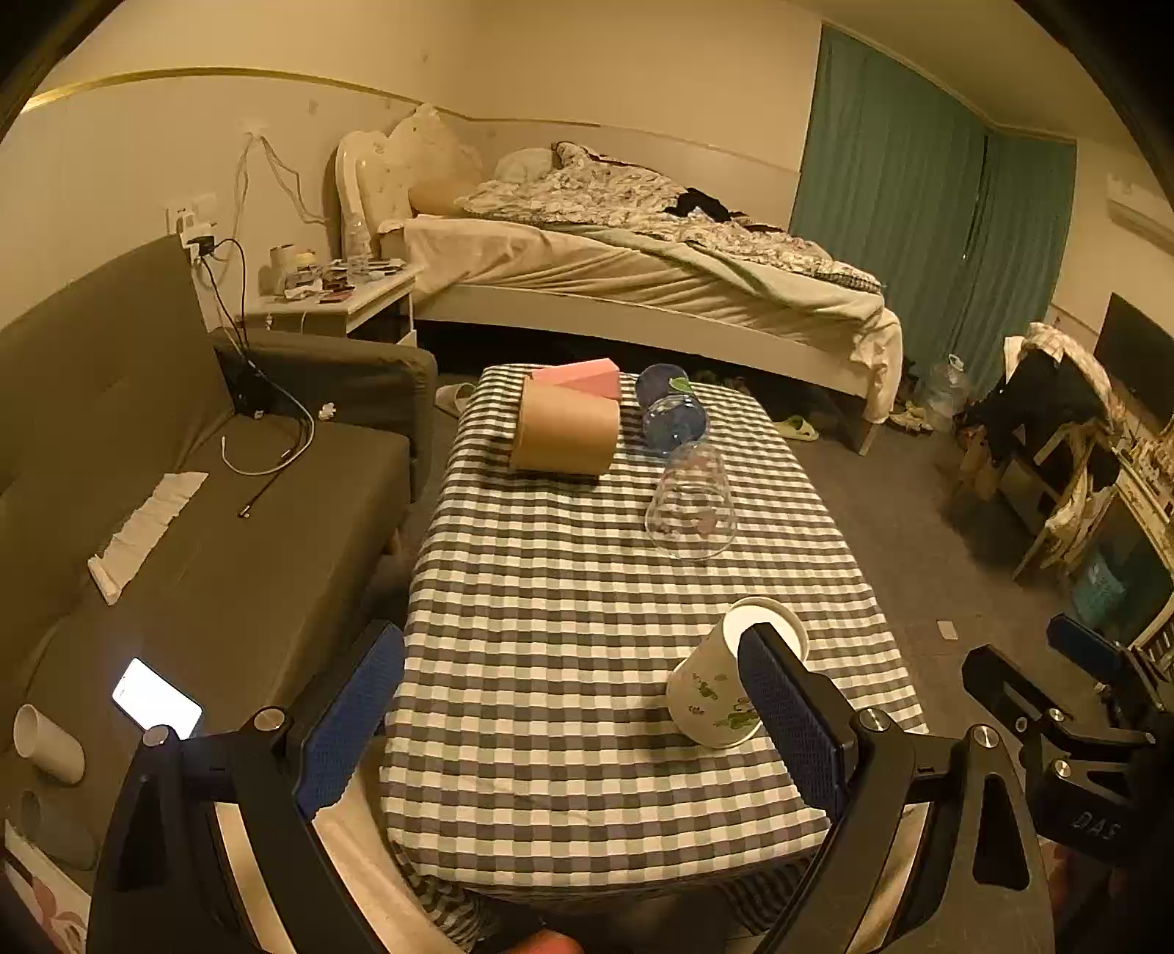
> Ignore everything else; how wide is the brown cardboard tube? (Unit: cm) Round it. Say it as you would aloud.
nine centimetres
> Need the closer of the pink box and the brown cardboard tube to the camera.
the brown cardboard tube
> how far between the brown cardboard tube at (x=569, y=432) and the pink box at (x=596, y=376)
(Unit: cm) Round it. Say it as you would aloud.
thirteen centimetres
